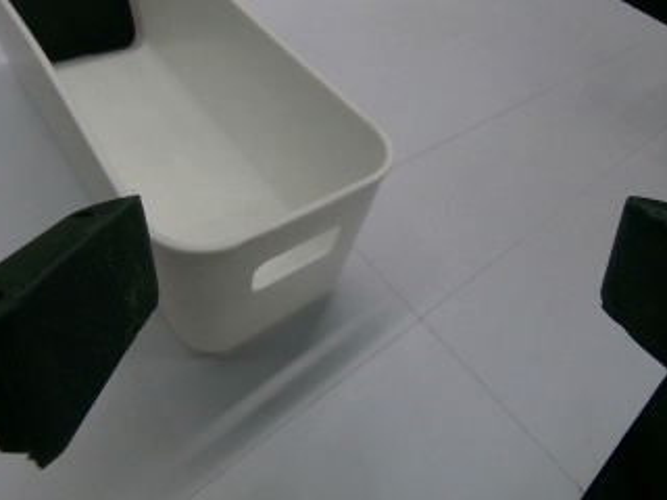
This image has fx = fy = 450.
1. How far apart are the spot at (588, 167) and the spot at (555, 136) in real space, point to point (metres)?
0.038 m.
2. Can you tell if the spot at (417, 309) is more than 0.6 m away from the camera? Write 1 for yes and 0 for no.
0
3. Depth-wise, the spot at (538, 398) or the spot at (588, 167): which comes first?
The spot at (538, 398).
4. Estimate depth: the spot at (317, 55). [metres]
0.376 m.
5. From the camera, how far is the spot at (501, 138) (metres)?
0.348 m.
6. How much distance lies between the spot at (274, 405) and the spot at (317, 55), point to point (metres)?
0.289 m.
